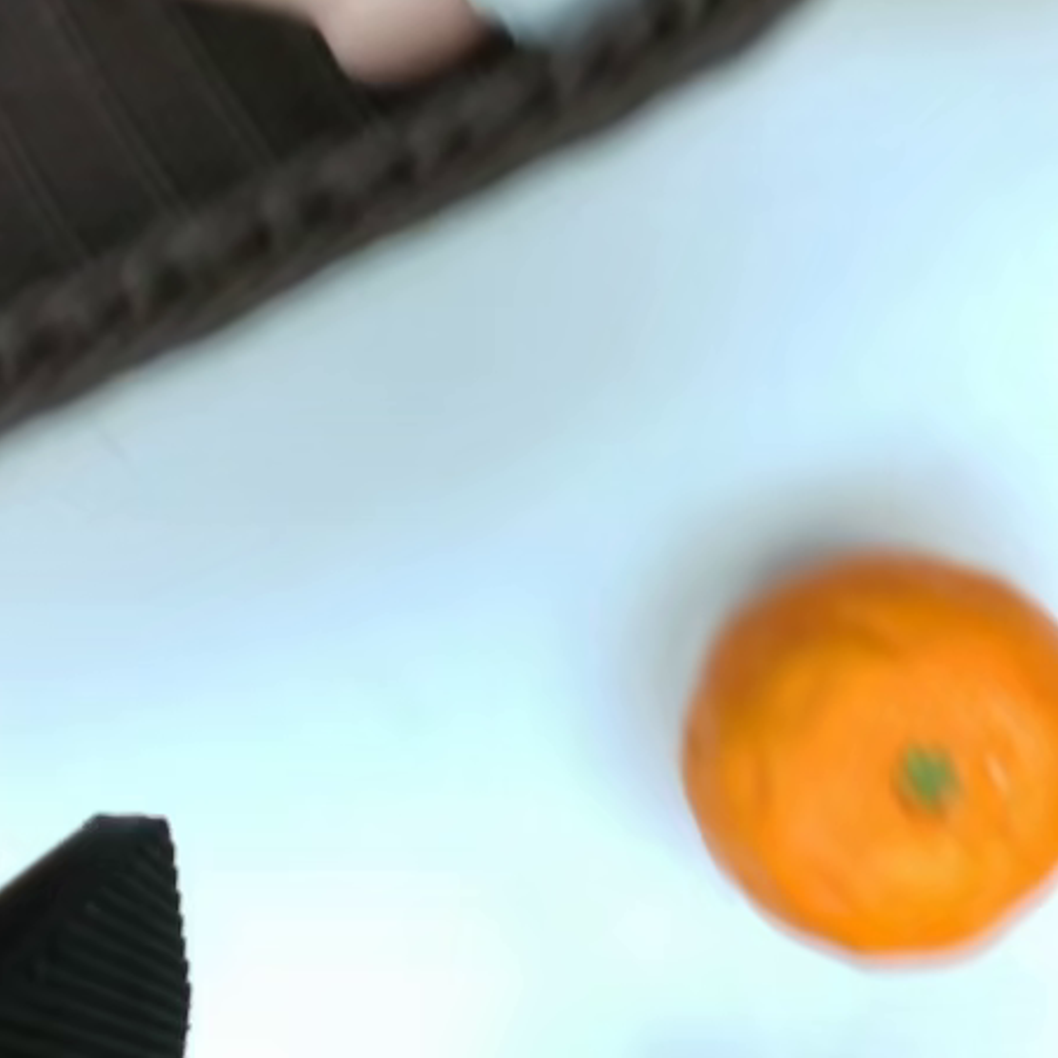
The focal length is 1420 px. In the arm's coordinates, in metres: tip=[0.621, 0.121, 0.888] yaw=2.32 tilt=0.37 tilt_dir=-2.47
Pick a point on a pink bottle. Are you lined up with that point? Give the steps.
Pink bottle: pixel (404, 3)
Spot straight below the gripper: (591, 630)
Offset right in the picture ≈ -0.028 m
Offset up in the picture ≈ 0.099 m
Picture right, in the arm's axes = (cos(yaw), sin(yaw)) = (cos(2.32), sin(2.32)) = (-0.681, 0.732)
Picture up, in the arm's axes = (-sin(yaw), cos(yaw)) = (-0.732, -0.681)
Move = offset right * picture right + offset up * picture up = -0.028 * (-0.681, 0.732) + 0.099 * (-0.732, -0.681) = (-0.053, -0.088) m
Target = tip + move = (0.621, 0.121) + (-0.053, -0.088) = (0.568, 0.033) m
Distance to move = sqrt((-0.053)^2 + (-0.088)^2) = 0.103 m
Lined up (within 0.02 m)? 0.103 >= 0.02, so no
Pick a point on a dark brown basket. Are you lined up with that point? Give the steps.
Dark brown basket: pixel (90, 165)
Spot straight below the gripper: (591, 630)
Offset right in the picture ≈ -0.095 m
Offset up in the picture ≈ 0.090 m
Picture right, in the arm's axes = (cos(yaw), sin(yaw)) = (cos(2.32), sin(2.32)) = (-0.681, 0.732)
Picture up, in the arm's axes = (-sin(yaw), cos(yaw)) = (-0.732, -0.681)
Move = offset right * picture right + offset up * picture up = -0.095 * (-0.681, 0.732) + 0.090 * (-0.732, -0.681) = (-0.001, -0.131) m
Target = tip + move = (0.621, 0.121) + (-0.001, -0.131) = (0.620, -0.010) m
Distance to move = sqrt((-0.001)^2 + (-0.131)^2) = 0.131 m
Lined up (within 0.02 m)? 0.131 >= 0.02, so no
